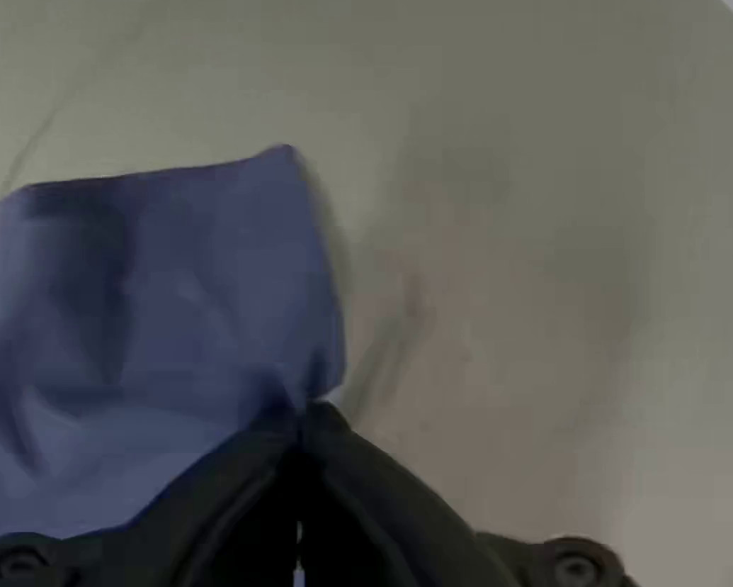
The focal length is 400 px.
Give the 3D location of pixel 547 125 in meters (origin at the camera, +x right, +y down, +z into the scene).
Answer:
(0.086, -0.073, 0.164)

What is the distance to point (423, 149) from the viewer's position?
0.15 m

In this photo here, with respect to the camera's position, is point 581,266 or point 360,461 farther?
point 581,266

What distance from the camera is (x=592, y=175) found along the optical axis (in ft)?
0.53

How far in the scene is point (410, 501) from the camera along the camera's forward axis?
71 mm

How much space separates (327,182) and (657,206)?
0.16 m

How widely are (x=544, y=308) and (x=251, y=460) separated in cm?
11.3

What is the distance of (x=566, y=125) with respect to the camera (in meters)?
0.17

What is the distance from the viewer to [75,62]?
0.431 ft

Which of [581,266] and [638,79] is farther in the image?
[638,79]

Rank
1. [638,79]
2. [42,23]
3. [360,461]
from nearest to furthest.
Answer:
[360,461]
[42,23]
[638,79]

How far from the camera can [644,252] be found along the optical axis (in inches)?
6.22

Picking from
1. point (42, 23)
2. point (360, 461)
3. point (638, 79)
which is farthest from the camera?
point (638, 79)

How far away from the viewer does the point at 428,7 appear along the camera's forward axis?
171 mm

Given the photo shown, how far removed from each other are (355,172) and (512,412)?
4.03 inches

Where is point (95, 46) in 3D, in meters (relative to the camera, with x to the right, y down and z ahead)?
(-0.127, -0.114, 0.135)

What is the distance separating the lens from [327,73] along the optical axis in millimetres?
150

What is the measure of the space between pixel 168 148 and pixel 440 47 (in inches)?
5.21

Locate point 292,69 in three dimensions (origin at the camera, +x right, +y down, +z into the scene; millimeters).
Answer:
(-29, -93, 148)

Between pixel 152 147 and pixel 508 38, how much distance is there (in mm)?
183

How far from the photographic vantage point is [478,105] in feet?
0.52

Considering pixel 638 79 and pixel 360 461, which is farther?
pixel 638 79

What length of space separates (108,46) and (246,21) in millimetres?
69
